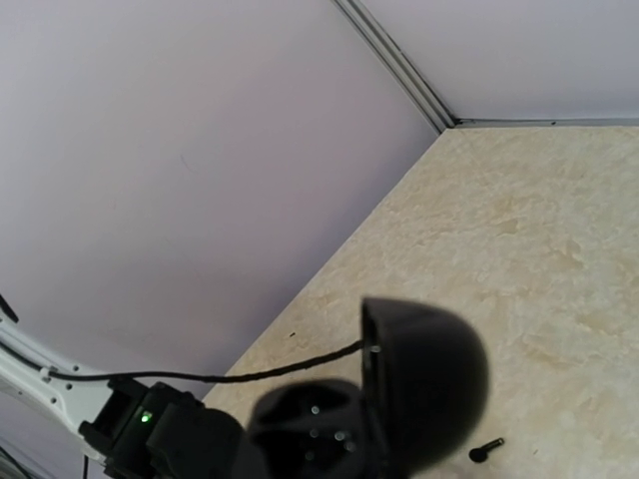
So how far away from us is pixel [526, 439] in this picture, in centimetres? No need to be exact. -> 40
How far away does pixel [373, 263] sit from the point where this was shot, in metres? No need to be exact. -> 0.79
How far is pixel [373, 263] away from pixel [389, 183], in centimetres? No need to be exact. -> 26
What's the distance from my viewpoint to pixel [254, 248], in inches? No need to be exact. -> 36
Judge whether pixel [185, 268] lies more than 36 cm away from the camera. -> Yes.
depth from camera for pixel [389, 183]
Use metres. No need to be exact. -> 0.99
